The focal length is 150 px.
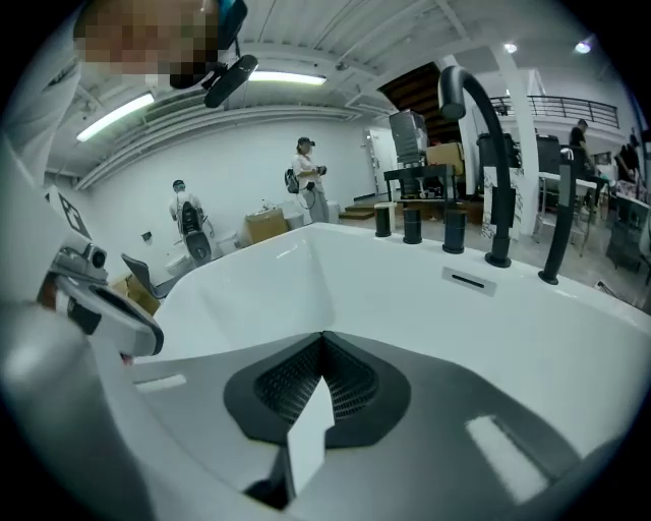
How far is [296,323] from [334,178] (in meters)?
3.738

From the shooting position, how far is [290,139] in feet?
9.157

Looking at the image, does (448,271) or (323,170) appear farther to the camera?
(323,170)

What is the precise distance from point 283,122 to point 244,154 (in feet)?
3.710

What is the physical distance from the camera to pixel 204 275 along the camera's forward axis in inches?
22.41

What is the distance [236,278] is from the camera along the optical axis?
0.633 m

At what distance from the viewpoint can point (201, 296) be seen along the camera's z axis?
1.779 ft

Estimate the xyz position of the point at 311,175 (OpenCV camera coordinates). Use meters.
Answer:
(-0.186, -1.360, 2.153)

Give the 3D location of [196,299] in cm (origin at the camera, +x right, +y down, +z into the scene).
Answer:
(-52.2, 14.2, 52.2)

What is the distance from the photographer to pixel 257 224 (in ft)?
7.570

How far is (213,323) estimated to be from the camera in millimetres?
551

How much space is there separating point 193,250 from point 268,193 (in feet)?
6.005

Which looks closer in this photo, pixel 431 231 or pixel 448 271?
pixel 448 271

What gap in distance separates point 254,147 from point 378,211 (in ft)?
11.177

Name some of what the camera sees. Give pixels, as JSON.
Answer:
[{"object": "black faucet", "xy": [495, 130]}]

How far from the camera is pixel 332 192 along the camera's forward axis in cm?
363.6

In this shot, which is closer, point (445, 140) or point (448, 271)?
point (448, 271)

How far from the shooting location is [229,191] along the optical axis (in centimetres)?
256.9
